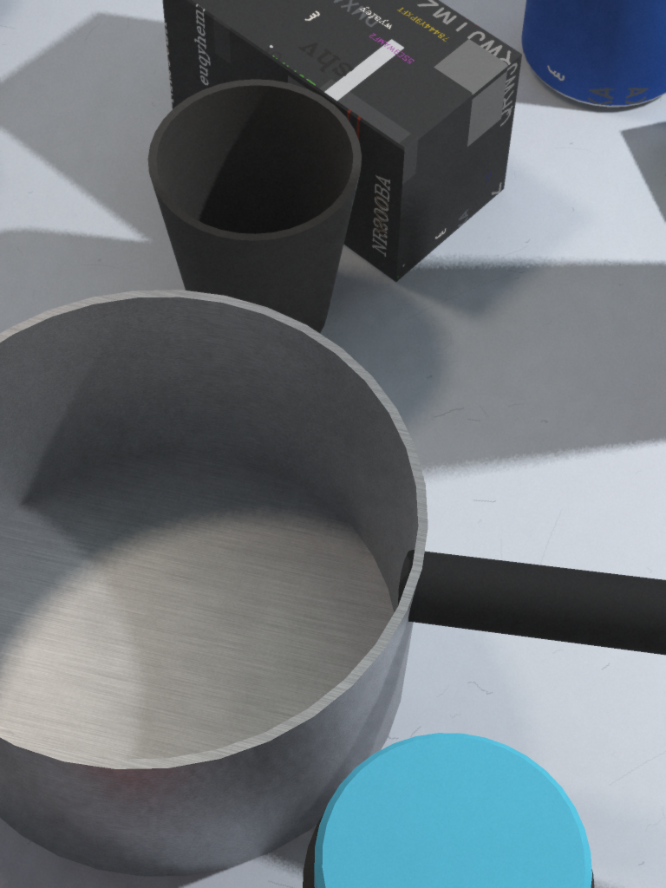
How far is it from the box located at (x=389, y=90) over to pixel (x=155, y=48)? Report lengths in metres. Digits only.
0.160
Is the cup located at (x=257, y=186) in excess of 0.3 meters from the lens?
Yes.
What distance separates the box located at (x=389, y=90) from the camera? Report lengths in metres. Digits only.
0.678
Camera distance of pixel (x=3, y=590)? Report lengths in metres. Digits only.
0.648
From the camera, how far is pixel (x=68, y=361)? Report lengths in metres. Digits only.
0.622
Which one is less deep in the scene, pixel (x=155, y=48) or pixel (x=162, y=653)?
pixel (x=162, y=653)
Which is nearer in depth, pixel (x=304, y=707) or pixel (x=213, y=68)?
pixel (x=304, y=707)
